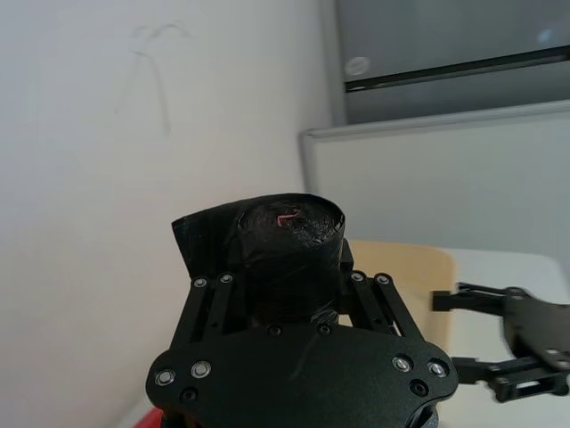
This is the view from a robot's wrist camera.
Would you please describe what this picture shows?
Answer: A black robotic gripper holds a shiny black roll-like item in front of a plain white surface, with a light tan object and another dark, jaw-like device blurred in the background.
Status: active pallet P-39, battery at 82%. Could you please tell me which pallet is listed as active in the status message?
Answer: The active pallet is P-39.
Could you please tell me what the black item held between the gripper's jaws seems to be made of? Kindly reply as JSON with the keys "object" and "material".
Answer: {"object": "black item in the gripper", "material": "plastic"}
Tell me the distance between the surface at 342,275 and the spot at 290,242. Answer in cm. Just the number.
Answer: 3
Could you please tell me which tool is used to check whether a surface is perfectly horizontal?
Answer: A spirit level
